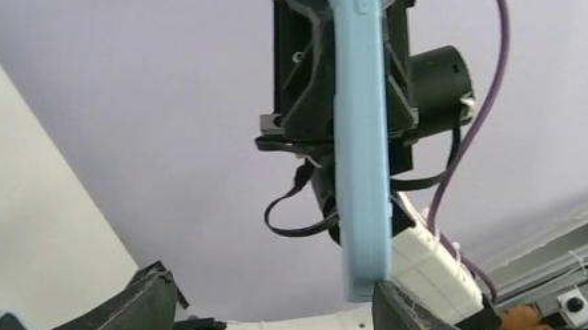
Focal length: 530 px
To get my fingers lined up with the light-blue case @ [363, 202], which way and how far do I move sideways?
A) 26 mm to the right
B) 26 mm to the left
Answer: A
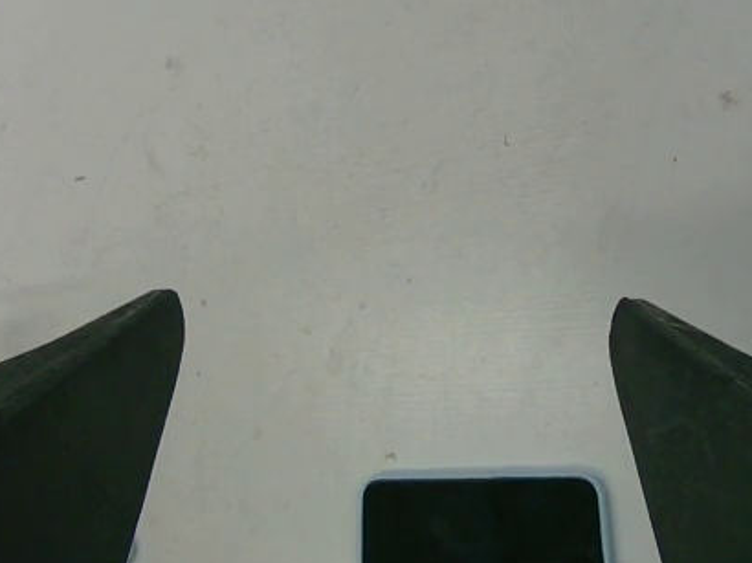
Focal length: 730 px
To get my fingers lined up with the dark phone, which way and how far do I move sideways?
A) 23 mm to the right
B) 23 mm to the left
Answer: A
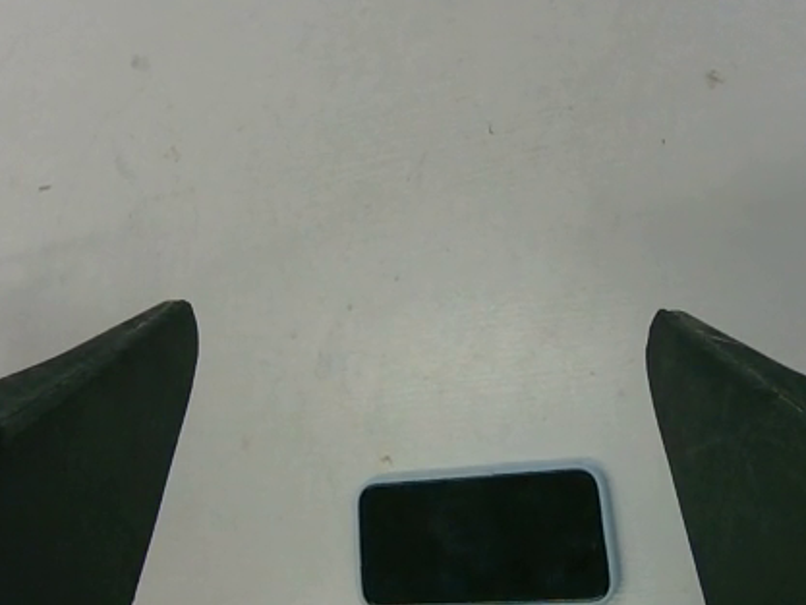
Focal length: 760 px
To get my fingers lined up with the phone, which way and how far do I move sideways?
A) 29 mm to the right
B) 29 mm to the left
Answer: A
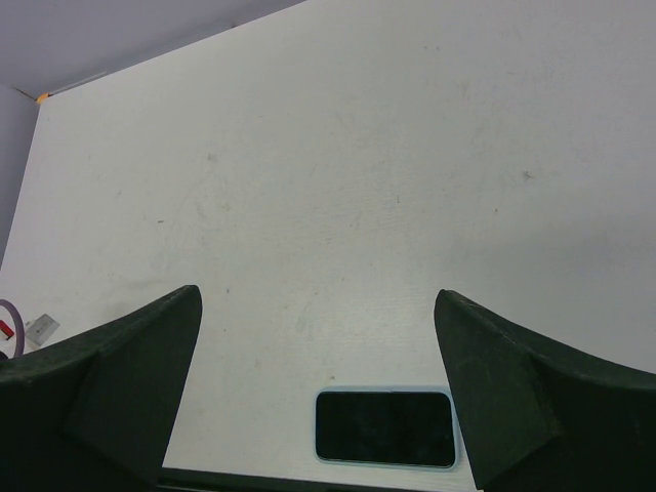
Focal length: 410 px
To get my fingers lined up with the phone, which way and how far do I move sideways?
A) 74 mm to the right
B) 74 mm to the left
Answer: A
